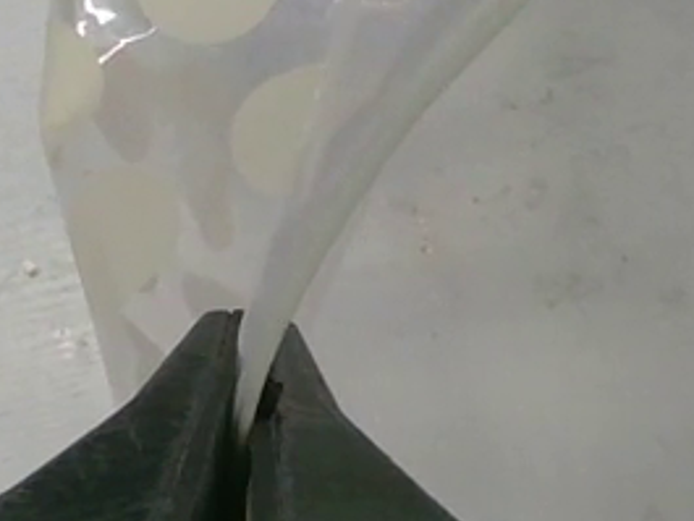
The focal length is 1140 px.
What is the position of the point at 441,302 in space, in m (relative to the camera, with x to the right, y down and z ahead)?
(0.030, 0.013, 0.373)

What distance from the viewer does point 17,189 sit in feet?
1.25

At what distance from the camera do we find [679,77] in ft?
1.24

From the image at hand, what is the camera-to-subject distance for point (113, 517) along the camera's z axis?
82mm

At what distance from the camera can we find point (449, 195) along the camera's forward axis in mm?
376

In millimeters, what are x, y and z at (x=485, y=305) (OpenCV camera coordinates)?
(45, 14, 372)

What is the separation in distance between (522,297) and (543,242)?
0.02 m

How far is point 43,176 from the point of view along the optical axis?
382 millimetres

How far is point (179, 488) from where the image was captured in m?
0.09

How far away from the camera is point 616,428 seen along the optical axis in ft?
1.21

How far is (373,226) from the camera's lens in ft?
1.23

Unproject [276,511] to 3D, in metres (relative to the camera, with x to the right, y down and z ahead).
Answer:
(-0.005, 0.018, 0.084)

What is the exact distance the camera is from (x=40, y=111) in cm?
38.2
